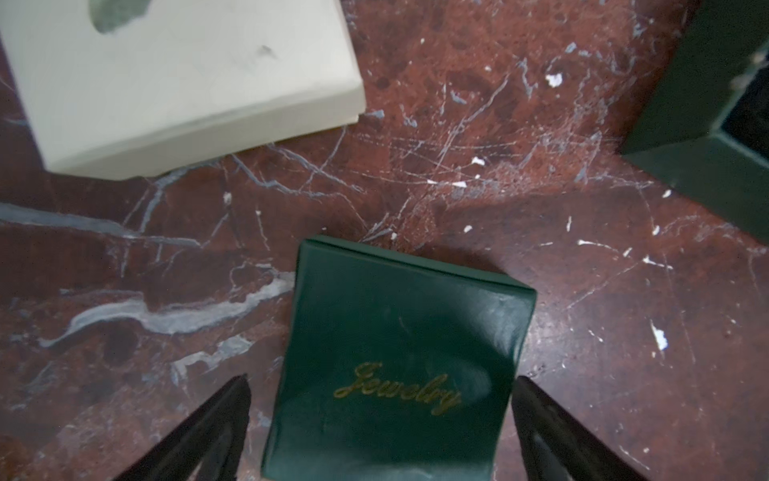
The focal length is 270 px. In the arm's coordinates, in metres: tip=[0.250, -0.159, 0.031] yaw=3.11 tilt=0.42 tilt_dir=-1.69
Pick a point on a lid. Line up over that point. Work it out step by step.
Lid: at (395, 333)
Where the gripper would land: (383, 392)
Offset right in the picture ≈ 0.004 m
Offset up in the picture ≈ 0.021 m
Picture right, in the arm's axes = (cos(yaw), sin(yaw)) = (cos(3.11), sin(3.11)) = (-1.000, 0.032)
Picture up, in the arm's axes = (-sin(yaw), cos(yaw)) = (-0.032, -1.000)
Move = offset right × picture right + offset up × picture up = 0.004 × (-1.000, 0.032) + 0.021 × (-0.032, -1.000) = (-0.005, -0.021) m
Target = tip + move = (0.250, -0.159) + (-0.005, -0.021) = (0.245, -0.180) m
Distance to move = √((-0.005)² + (-0.021)²) = 0.022 m
Lined up before the move (within 0.02 m)? 0.022 ≥ 0.02, so no
